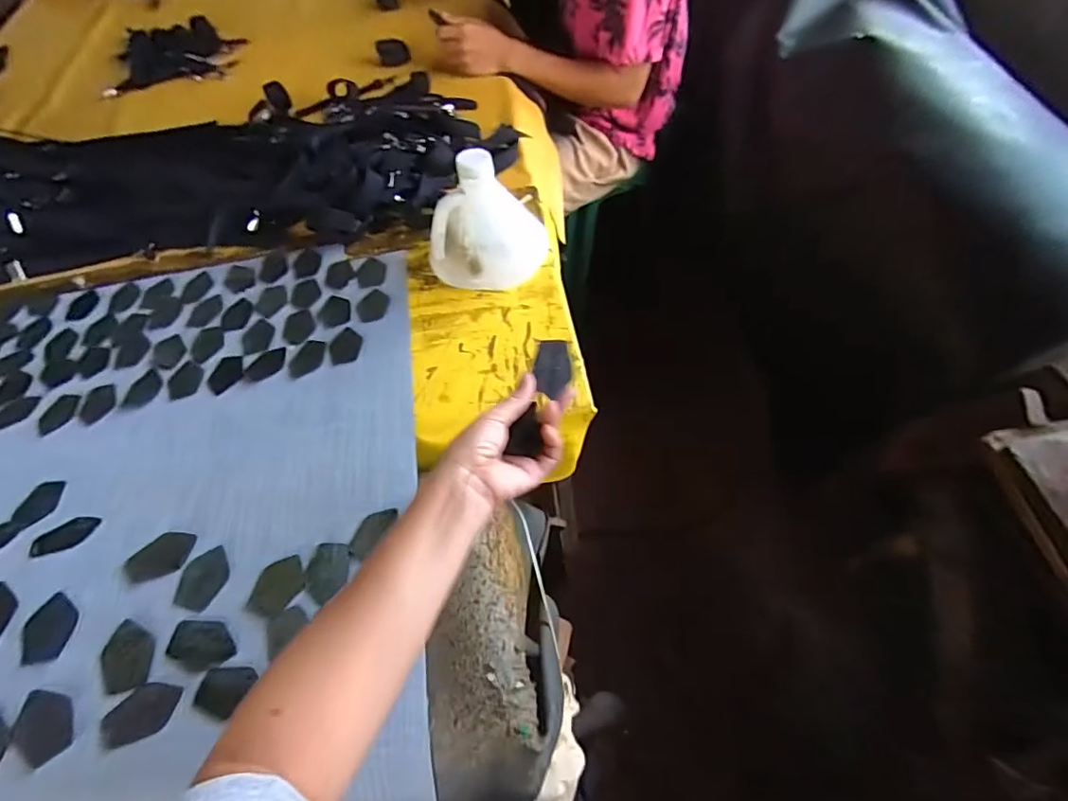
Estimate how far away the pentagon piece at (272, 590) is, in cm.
47.4
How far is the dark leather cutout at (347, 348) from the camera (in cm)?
64.1
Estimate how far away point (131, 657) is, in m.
0.437
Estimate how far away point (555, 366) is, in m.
0.467
